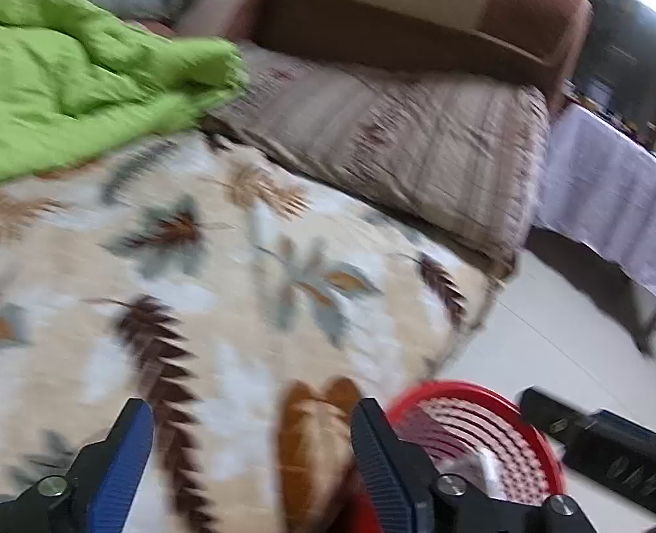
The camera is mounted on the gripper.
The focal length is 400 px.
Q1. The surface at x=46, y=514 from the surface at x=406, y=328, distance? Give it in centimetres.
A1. Roughly 39.3cm

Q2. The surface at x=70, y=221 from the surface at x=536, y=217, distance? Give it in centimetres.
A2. Roughly 184.0cm

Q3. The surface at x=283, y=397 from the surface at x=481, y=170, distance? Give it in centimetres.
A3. Roughly 45.4cm

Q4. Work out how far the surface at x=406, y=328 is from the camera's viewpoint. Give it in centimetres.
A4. Roughly 42.2cm

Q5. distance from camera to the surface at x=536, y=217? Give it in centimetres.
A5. Roughly 169.6cm

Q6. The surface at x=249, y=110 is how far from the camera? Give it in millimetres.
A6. Roughly 694mm

